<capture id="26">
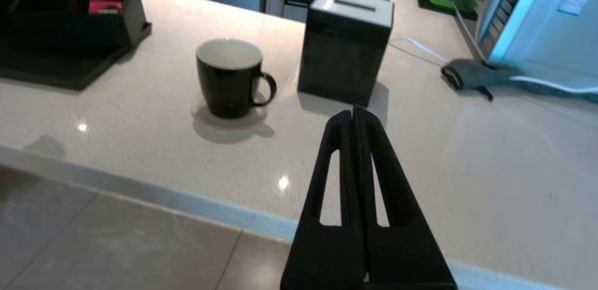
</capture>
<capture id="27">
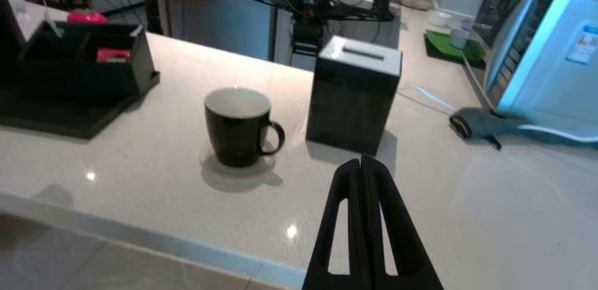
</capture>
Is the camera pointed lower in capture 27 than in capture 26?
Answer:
No
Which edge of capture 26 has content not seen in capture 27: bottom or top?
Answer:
Bottom
